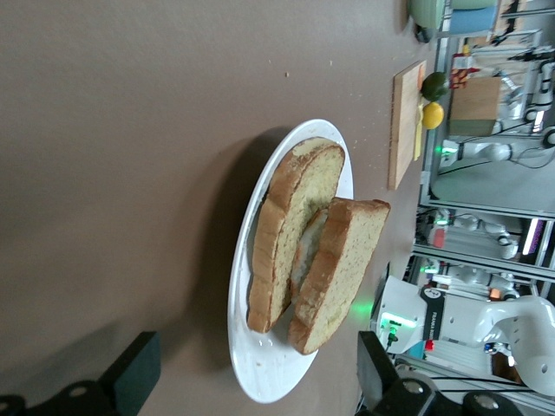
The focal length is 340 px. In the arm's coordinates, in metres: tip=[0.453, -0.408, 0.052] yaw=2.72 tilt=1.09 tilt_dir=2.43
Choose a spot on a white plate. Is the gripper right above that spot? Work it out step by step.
White plate: at (269, 367)
Where the gripper would land: (173, 306)
Error right in the picture ≈ 0.065 m
Error up in the picture ≈ -0.091 m
Picture right, in the arm's axes = (cos(yaw), sin(yaw)) = (cos(2.72), sin(2.72)) = (-0.912, 0.409)
Picture up, in the arm's axes = (-sin(yaw), cos(yaw)) = (-0.409, -0.912)
Move = error right × picture right + error up × picture up = 0.065 × (-0.912, 0.409) + (-0.091) × (-0.409, -0.912) = (-0.022, 0.110) m
Target = tip + move = (0.453, -0.408) + (-0.022, 0.110) = (0.431, -0.298) m
Length of the move = √((-0.022)² + 0.110²) = 0.112 m
Lined up (within 0.02 m)? 0.112 ≥ 0.02, so no
